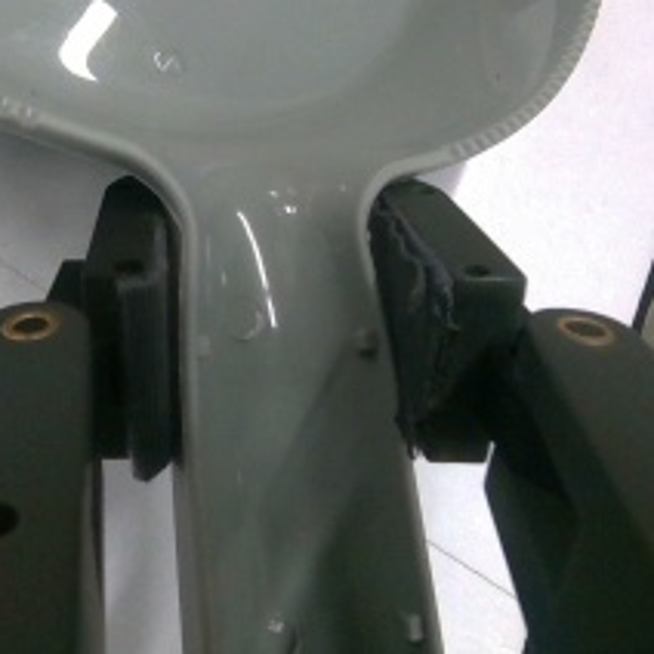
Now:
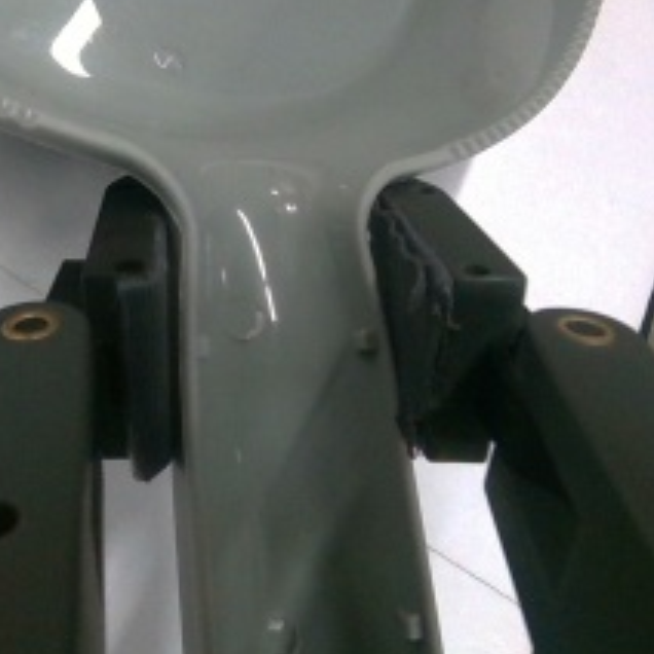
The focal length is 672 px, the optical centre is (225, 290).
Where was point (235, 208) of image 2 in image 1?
[235, 209]
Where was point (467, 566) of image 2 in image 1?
[462, 557]
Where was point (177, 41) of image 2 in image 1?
[180, 44]
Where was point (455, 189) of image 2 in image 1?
[453, 190]
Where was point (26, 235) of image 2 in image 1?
[32, 235]
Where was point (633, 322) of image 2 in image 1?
[627, 320]
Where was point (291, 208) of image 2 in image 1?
[290, 209]
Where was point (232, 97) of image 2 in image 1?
[234, 99]
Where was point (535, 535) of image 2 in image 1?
on the gripper
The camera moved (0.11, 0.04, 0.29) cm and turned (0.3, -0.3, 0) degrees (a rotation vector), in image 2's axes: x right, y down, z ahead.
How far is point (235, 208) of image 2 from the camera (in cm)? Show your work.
Match in image 1: (235, 209)
Lens distortion: small
Corrected for the turn = (235, 209) rotated by (-0.3, 0.3, 0) degrees = (239, 213)
Disparity in y = 213 - 208 = 5 px, too small to triangulate
Estimated depth: about 9.9 cm
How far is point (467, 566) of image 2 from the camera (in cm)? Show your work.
Match in image 1: (462, 557)
Lens distortion: small
Corrected for the turn = (462, 557) rotated by (-0.3, 0.3, 0) degrees = (466, 562)
Disparity in y = 562 - 566 = -4 px, too small to triangulate
Estimated depth: about 13.8 cm
